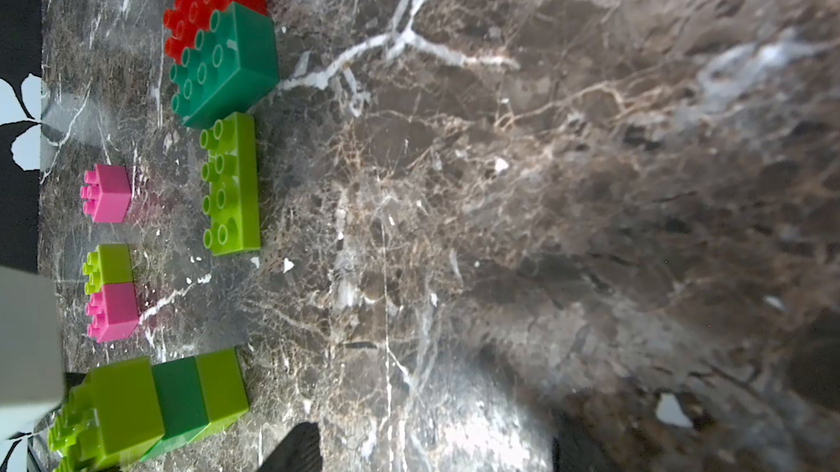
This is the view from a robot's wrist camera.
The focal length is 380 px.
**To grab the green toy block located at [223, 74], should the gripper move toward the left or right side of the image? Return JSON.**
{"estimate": "left"}

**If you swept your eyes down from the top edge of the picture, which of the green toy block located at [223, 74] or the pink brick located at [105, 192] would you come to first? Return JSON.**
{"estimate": "the green toy block"}

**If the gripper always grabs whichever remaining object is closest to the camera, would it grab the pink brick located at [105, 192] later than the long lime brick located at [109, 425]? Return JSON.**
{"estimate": "yes"}

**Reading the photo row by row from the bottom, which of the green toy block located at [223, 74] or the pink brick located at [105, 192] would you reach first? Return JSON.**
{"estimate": "the pink brick"}

